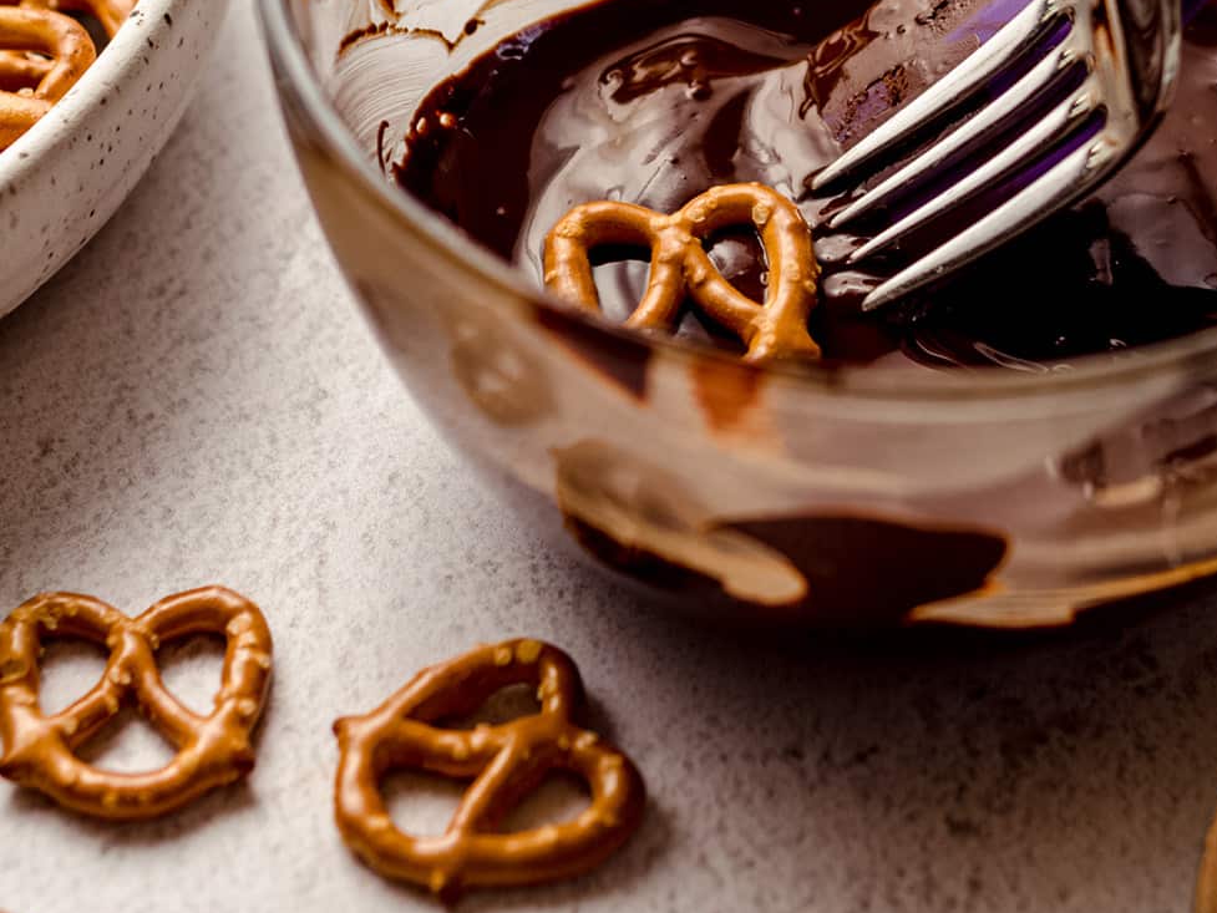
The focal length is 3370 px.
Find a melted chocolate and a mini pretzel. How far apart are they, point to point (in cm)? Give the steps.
Melted chocolate: at (766, 106), depth ≈ 51.5 cm
Mini pretzel: at (486, 774), depth ≈ 47.4 cm
Gap in the image plane ≈ 10.0 cm
Depth gap = 51.5 - 47.4 = 4.1 cm
Total distance = √(gap in the image plane² + depth gap²) = √(10.0² + 4.1²) = 10.8 cm
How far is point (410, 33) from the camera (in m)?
0.521
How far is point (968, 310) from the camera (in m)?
0.488
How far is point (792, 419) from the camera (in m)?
0.430
